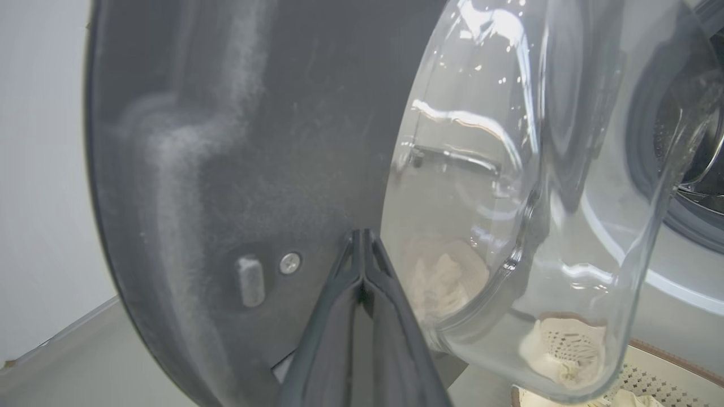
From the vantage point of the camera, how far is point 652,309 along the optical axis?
1.245 feet

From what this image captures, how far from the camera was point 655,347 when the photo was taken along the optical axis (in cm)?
38.1

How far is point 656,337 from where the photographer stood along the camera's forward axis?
0.388 metres

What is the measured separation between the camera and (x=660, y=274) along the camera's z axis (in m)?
0.366

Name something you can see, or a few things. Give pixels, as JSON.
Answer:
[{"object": "glass bowl", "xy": [509, 198]}]

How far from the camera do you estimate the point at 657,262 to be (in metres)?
0.367
